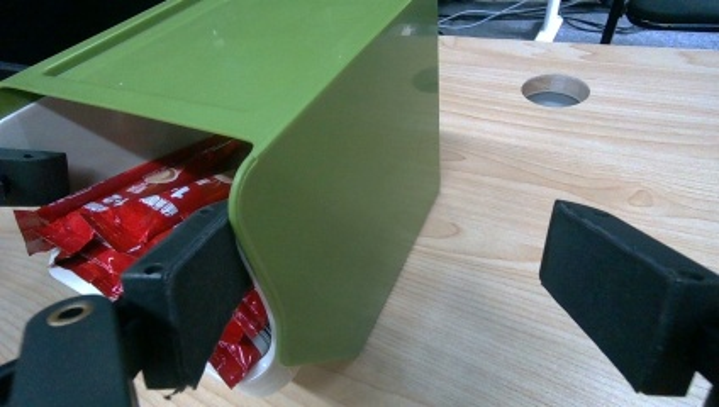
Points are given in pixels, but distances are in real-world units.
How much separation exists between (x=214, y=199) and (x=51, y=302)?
148 millimetres

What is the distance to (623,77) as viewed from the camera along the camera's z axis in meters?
0.296

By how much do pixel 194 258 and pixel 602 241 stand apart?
0.080 metres

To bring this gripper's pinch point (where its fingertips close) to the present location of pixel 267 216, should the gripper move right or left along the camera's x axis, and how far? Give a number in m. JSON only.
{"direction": "left", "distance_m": 0.031}

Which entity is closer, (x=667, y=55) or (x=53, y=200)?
(x=53, y=200)

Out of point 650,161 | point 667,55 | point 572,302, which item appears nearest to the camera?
point 572,302

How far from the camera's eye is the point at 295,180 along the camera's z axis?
0.097 meters

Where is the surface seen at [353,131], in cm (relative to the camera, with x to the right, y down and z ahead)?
(-0.2, -2.3, 11.9)

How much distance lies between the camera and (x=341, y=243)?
0.426 feet

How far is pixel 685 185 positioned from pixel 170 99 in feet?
0.881

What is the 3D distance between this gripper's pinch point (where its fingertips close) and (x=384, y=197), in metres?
0.044

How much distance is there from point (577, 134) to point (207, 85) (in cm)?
24.7

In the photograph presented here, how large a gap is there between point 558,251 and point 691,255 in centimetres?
15.2

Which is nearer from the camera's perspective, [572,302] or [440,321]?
[572,302]

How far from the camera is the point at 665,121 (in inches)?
9.94

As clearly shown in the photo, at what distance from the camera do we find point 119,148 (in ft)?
0.581

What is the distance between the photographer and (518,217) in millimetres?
218

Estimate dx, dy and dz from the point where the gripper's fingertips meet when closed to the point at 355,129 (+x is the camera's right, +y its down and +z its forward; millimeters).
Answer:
(-10, -30, 8)

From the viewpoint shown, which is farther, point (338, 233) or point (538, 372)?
point (538, 372)

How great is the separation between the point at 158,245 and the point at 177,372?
0.023 meters

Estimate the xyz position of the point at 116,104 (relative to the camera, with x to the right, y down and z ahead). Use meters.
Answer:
(-0.075, -0.030, 0.112)

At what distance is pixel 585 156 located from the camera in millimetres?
243

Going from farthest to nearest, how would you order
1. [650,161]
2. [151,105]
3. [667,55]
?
[667,55]
[650,161]
[151,105]

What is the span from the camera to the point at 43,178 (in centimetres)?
14.5

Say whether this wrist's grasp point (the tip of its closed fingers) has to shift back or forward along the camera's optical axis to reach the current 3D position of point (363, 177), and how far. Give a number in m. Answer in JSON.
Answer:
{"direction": "forward", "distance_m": 0.021}

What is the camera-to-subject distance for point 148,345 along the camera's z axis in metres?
0.063

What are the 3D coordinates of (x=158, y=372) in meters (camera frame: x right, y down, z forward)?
(-0.035, 0.030, 0.064)
